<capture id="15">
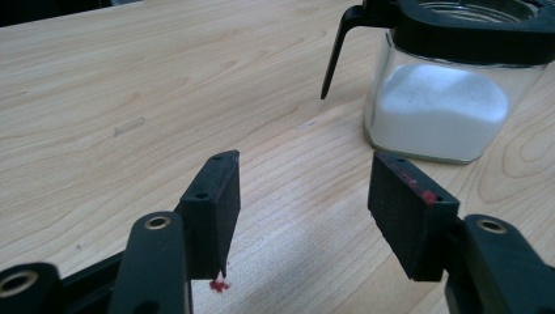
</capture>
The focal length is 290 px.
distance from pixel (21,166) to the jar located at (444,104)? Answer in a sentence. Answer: They're about 25.2 cm apart.
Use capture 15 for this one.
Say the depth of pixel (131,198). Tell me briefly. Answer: Estimated at 15.9 cm.
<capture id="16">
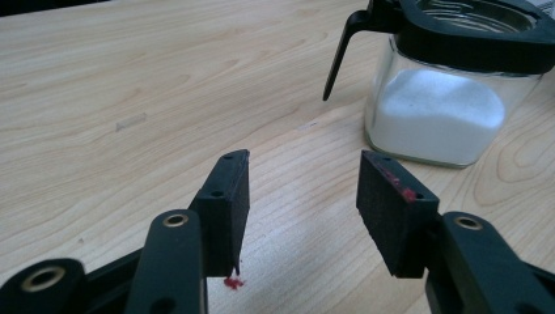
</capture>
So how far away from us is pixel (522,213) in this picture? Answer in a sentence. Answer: I'd estimate 15.8 cm.
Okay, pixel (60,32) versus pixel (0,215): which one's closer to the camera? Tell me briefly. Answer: Going with pixel (0,215).
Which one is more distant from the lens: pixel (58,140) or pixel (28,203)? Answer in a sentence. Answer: Pixel (58,140) is the more distant one.
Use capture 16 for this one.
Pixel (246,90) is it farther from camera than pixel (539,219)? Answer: yes
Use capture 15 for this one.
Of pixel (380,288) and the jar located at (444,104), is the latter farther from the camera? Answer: yes
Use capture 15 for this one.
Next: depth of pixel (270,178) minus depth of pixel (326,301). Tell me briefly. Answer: Around 4.8 cm deeper.
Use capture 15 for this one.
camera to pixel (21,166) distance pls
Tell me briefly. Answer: Maybe 17.6 cm.
